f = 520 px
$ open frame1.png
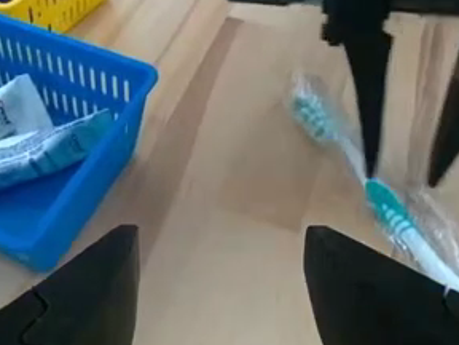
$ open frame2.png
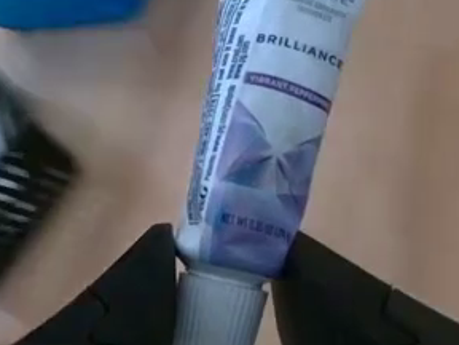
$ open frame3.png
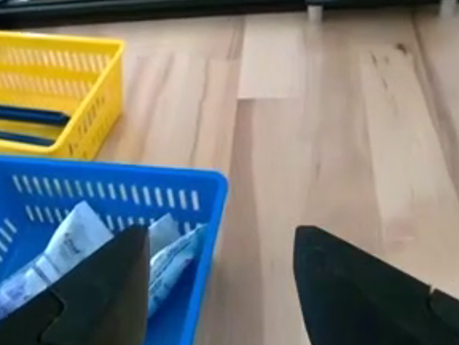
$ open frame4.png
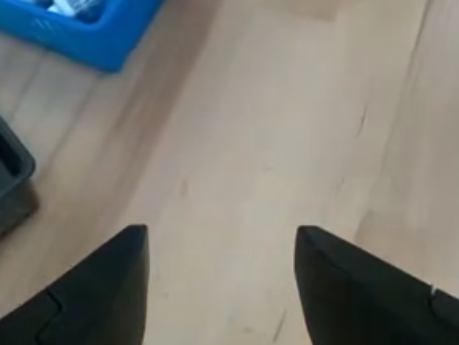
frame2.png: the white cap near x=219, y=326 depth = 9.1 centimeters
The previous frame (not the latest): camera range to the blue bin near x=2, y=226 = 30.5 centimeters
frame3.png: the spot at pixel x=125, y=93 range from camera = 41.4 centimeters
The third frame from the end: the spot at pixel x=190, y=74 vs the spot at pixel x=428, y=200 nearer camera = the spot at pixel x=428, y=200
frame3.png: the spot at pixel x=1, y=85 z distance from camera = 42.0 centimeters
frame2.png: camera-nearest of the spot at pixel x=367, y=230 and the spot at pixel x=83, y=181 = the spot at pixel x=367, y=230
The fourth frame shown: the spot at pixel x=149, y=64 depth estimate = 29.7 centimeters
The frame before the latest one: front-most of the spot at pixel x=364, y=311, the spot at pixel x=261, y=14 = the spot at pixel x=364, y=311
